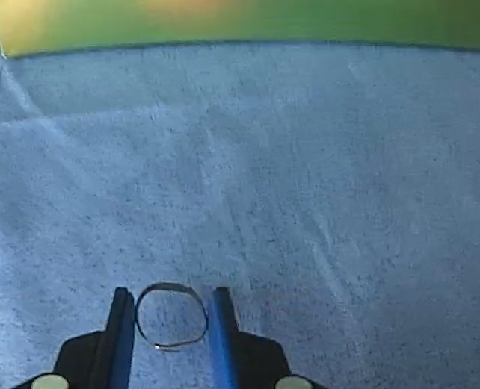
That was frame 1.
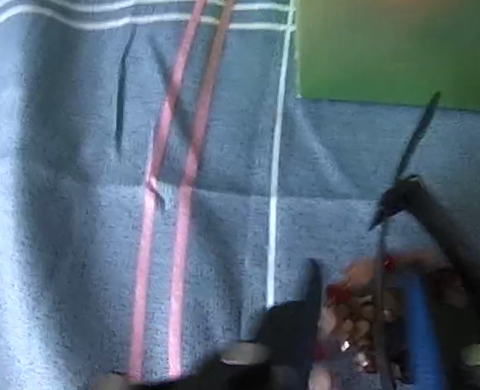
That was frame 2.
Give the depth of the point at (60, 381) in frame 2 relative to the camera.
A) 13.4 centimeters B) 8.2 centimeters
A) 13.4 centimeters
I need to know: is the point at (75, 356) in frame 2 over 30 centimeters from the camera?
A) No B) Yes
A) No
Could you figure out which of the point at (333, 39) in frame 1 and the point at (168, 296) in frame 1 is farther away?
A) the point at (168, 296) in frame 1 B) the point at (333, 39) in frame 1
B) the point at (333, 39) in frame 1
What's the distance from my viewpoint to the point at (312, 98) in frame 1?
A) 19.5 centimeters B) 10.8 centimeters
A) 19.5 centimeters
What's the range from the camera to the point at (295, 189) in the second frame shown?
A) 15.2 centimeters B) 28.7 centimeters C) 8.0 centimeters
A) 15.2 centimeters
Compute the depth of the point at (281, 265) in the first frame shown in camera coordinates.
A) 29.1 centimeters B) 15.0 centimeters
B) 15.0 centimeters
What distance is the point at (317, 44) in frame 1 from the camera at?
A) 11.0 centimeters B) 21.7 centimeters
B) 21.7 centimeters
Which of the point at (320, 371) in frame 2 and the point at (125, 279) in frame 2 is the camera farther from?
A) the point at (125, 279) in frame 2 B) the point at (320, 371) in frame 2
A) the point at (125, 279) in frame 2
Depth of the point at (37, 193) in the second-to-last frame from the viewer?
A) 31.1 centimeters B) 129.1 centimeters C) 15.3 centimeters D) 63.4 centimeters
C) 15.3 centimeters
